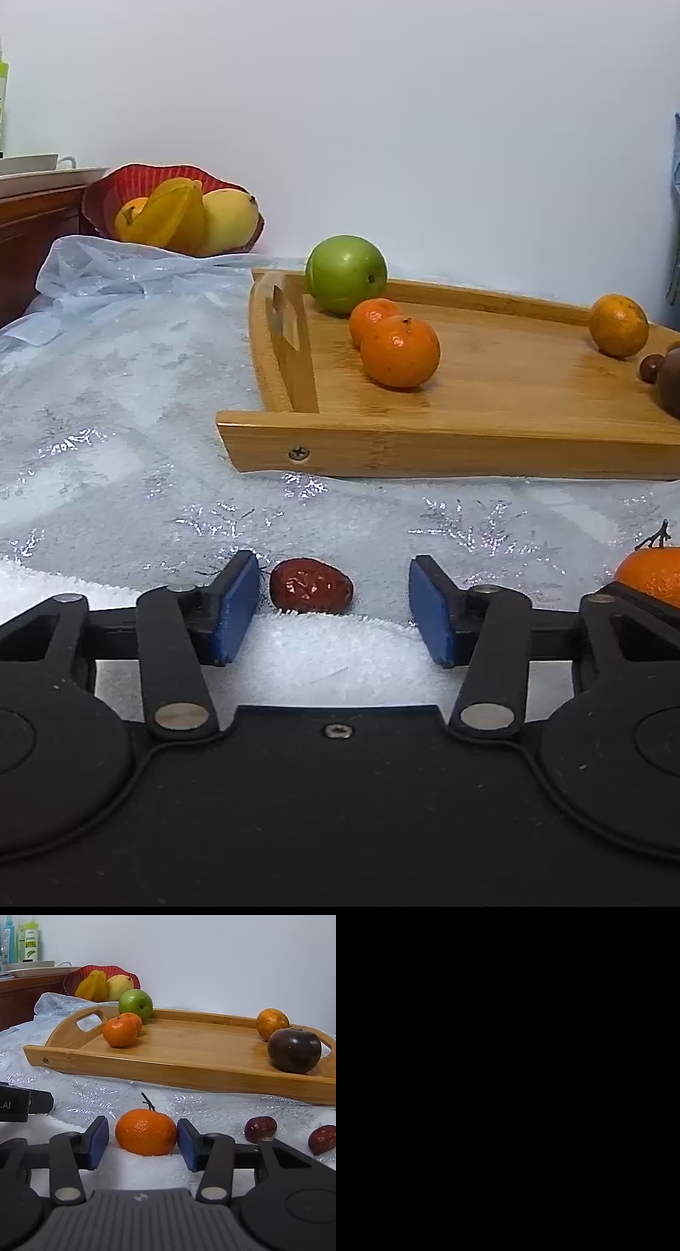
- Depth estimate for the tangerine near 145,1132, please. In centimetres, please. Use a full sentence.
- Looking through the camera, the tangerine near 145,1132 is about 13 cm away.
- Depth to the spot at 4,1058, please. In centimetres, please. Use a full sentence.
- Along the camera's viewing axis, the spot at 4,1058 is 28 cm out.
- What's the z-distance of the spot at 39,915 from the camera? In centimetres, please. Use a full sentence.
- Along the camera's viewing axis, the spot at 39,915 is 71 cm out.
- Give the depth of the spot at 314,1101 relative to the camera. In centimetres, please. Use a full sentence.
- Seen from the camera, the spot at 314,1101 lies at a depth of 21 cm.
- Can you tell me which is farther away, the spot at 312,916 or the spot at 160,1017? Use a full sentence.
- Of the spot at 312,916 and the spot at 160,1017, the more distant from the viewpoint is the spot at 312,916.
